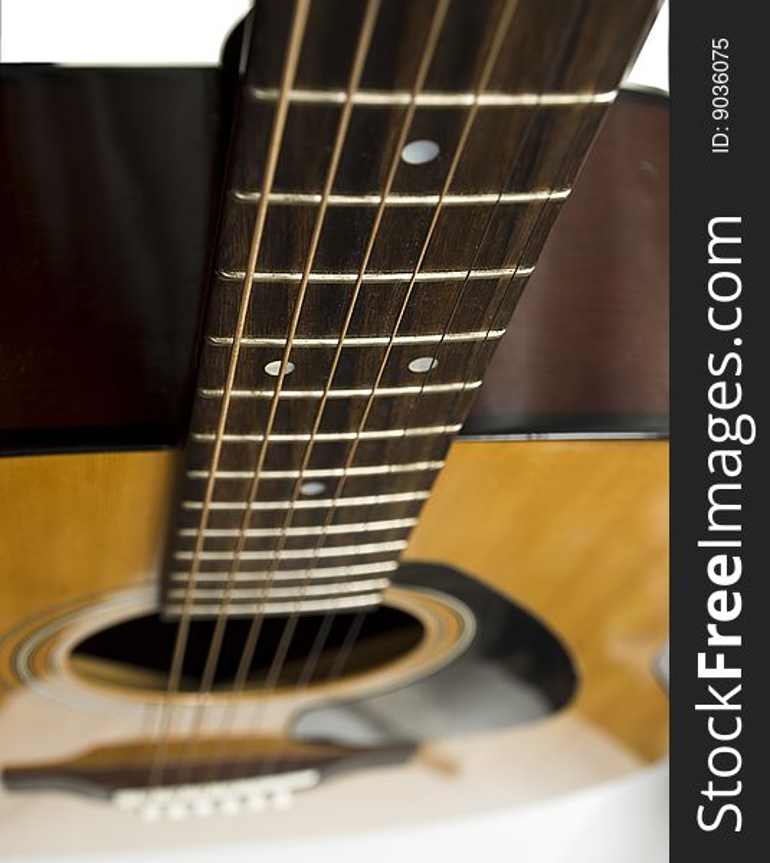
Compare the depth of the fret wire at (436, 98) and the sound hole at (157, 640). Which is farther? My answer is the sound hole.
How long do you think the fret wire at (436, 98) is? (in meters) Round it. I make the fret wire at (436, 98) about 0.06 meters.
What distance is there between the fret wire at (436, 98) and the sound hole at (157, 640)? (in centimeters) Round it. Around 20 centimeters.
